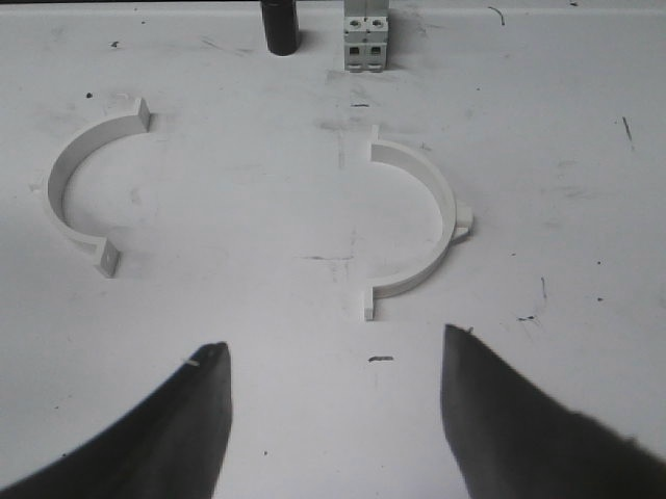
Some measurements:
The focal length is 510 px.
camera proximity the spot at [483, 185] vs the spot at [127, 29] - The spot at [483, 185].
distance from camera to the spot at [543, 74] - 0.439m.
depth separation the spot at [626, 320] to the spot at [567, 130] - 0.078m.
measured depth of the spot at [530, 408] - 0.081m.
